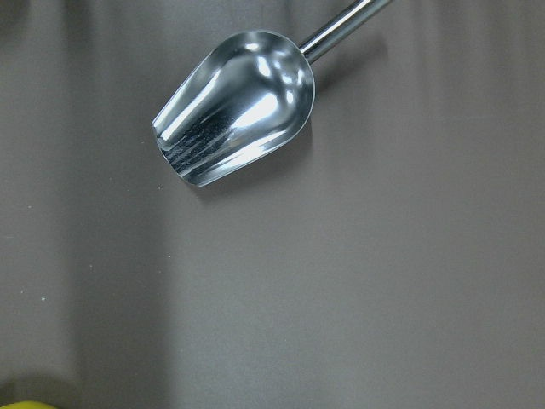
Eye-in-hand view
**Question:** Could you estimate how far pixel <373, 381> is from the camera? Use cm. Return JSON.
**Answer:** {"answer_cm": 37.3}

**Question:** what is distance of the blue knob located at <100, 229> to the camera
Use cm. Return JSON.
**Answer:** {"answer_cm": null}

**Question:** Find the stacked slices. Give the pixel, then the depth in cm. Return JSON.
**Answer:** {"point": null, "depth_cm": null}

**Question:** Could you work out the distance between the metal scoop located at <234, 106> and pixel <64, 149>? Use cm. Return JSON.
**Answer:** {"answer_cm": 15.8}

